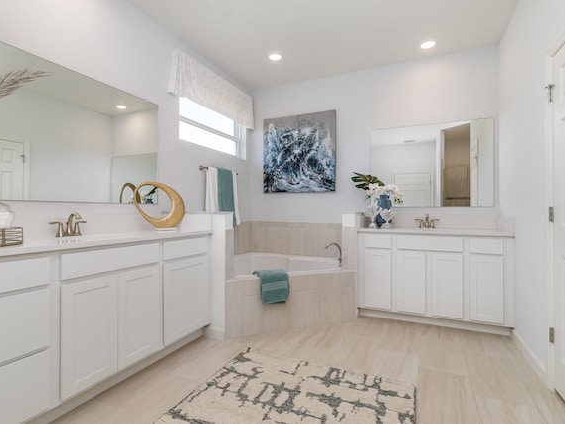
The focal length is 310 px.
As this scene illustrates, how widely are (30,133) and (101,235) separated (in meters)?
0.74

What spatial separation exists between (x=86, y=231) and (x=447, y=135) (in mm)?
3496

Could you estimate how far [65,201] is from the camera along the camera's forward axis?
2022 mm

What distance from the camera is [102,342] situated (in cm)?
172

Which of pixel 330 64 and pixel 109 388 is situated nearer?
pixel 109 388

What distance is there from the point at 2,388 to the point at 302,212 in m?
3.17

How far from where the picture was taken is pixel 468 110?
3281mm

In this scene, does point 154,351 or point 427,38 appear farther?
point 427,38

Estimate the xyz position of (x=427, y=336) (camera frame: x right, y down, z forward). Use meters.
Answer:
(1.25, 1.08, 2.71)

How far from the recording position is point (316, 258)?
3761mm

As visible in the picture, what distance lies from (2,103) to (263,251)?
299 centimetres

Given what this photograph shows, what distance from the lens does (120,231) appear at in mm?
2409

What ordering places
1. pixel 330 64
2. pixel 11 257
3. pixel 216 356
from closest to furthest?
1. pixel 11 257
2. pixel 216 356
3. pixel 330 64

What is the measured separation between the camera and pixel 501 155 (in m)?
3.06

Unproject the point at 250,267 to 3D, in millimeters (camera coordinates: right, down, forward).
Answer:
(-410, 699, 3914)

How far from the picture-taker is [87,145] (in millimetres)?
2179

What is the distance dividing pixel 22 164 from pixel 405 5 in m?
2.98

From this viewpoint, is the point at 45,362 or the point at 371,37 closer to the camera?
the point at 45,362

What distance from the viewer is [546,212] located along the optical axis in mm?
1948

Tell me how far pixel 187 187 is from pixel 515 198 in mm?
2925

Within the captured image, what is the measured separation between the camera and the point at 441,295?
9.40 ft

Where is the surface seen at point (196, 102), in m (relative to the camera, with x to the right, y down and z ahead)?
(-0.88, -1.12, 3.14)

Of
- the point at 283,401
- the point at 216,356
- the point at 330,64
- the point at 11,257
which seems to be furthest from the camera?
the point at 330,64
